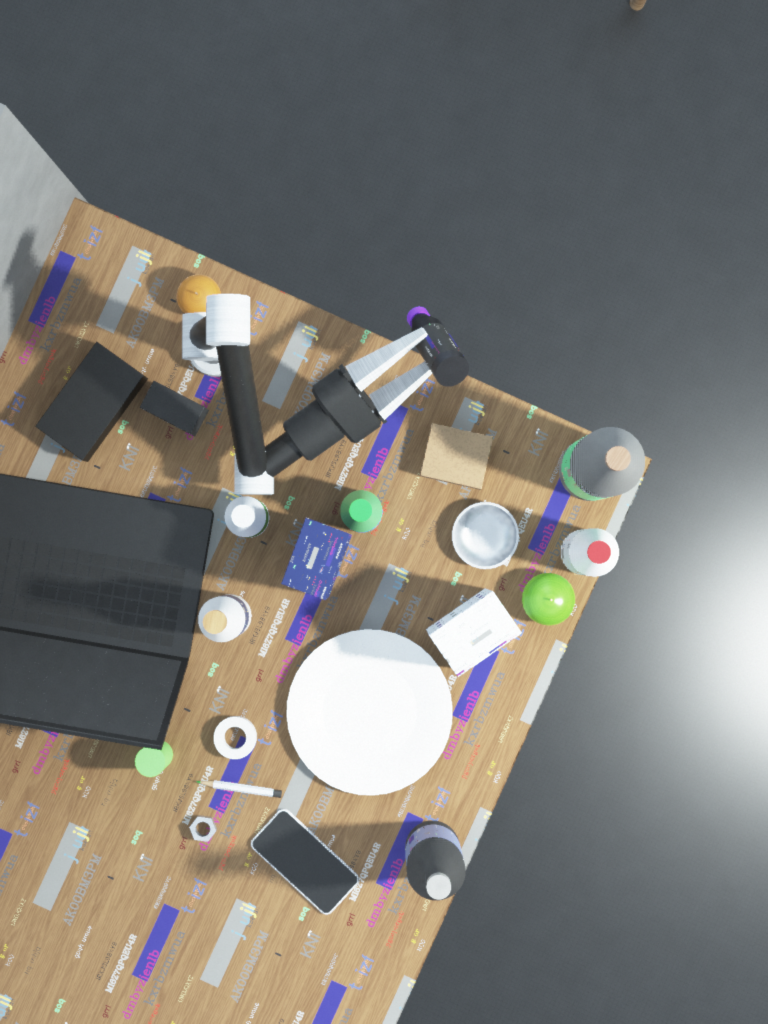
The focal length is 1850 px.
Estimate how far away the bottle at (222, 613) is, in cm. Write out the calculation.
Real span ≈ 5.8 cm
Endpoints: (215, 598), (234, 637)
Span in pixels = sqrt((234 - 215)^2 + (637 - 598)^2) = 43 px
Distance from the camera = focal length * real span / span in pixels = 1850 * 5.8 / 43 = 249.5 cm
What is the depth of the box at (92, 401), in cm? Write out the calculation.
Real span ≈ 14.2 cm
Endpoints: (61, 444), (122, 360)
Span in pixels = sqrt((122 - 61)^2 + (444 - 360)^2) = 104 px
Distance from the camera = focal length * real span / span in pixels = 1850 * 14.2 / 104 = 252.6 cm
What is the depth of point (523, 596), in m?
2.529
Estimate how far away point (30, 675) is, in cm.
247.5
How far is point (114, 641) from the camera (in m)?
2.556
